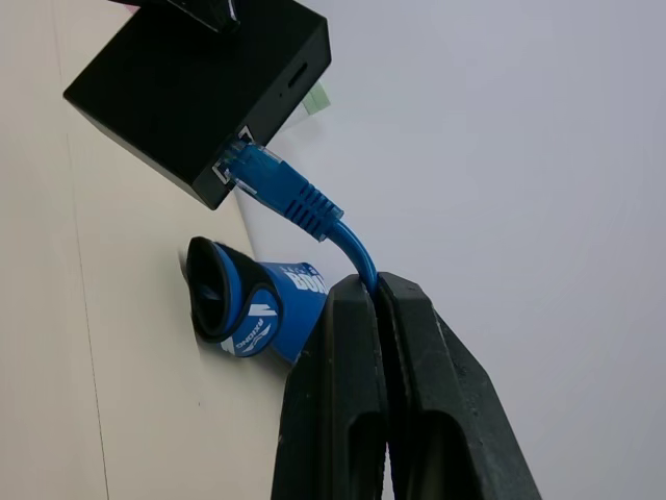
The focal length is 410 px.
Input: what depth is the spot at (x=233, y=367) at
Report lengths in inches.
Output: 18.2 inches or so.
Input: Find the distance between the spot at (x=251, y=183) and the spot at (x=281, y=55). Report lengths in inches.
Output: My estimate is 1.6 inches.
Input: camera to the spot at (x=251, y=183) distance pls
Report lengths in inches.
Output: I'd say 3.9 inches.
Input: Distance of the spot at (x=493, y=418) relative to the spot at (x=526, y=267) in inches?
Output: Roughly 22.5 inches.
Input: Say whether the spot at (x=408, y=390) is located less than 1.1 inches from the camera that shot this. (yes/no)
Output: No
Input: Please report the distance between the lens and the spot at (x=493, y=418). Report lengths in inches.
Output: The camera is 2.4 inches from the spot at (x=493, y=418).
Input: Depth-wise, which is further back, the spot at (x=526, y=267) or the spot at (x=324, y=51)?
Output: Looks like the spot at (x=526, y=267).
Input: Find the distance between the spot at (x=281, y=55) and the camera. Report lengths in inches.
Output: Maybe 4.4 inches.
